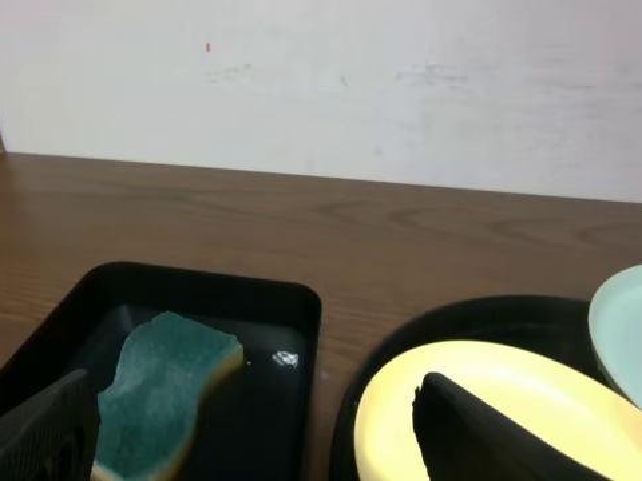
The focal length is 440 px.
Query: Between the sponge and the image centre, which has the smaller pixel x-coordinate, the object or the centre?
Result: the object
Query: Which border of the image, left or right, is farther from the plate @ (577,414)?
Result: left
Query: After giving the photo a quarter turn to the right, is the gripper above or below the sponge?
Result: below
